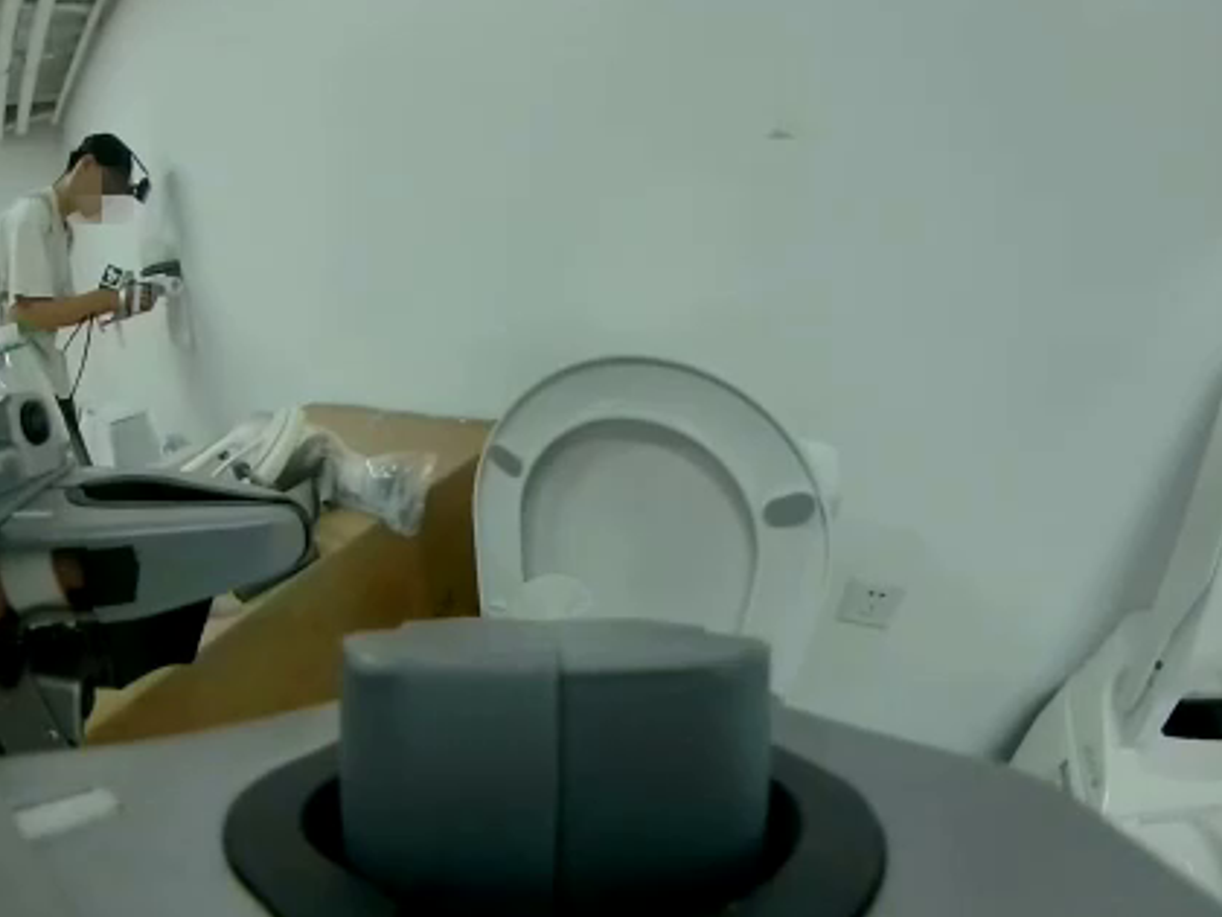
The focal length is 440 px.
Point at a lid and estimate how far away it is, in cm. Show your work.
Location: (632, 484)
Opposite edges: (480, 465), (826, 544)
Size in pixels = √((826 − 480)² + (544 − 465)²) = 355 px
Real size ≈ 33.0 cm
Depth = focal length × real size / size in pixels = 440 × 33.0 / 355 = 40.9 cm
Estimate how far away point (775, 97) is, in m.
0.37
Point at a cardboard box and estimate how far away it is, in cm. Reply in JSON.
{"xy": [272, 650], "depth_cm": 37.0}
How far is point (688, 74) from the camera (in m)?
0.39
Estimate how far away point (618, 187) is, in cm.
48.5
